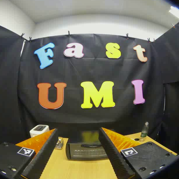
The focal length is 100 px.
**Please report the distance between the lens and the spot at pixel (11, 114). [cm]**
62.1 cm

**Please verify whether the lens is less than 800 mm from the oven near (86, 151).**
yes

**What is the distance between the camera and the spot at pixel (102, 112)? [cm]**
83.4 cm

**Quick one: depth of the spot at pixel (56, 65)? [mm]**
888 mm

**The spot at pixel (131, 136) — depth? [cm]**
71.2 cm

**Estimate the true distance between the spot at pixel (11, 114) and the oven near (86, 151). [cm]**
76.3 cm

